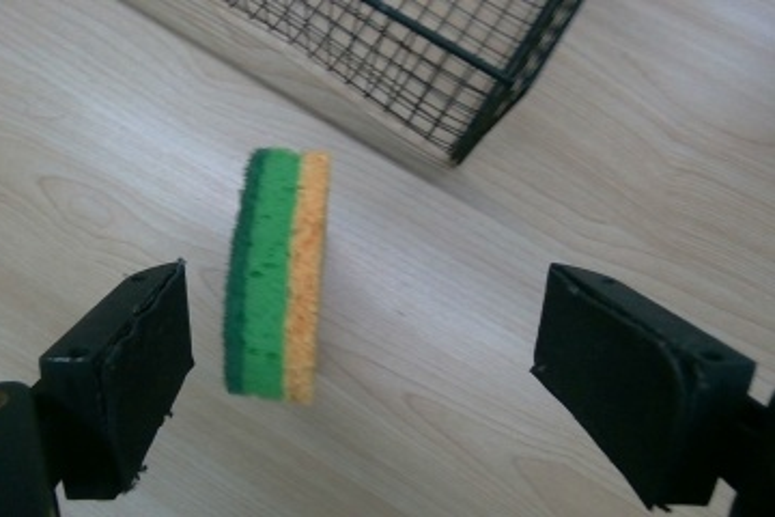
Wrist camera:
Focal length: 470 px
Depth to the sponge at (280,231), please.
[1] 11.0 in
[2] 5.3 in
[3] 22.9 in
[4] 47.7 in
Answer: [2]
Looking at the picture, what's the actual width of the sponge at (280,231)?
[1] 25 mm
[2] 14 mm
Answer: [1]
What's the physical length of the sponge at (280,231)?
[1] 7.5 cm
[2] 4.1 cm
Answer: [1]
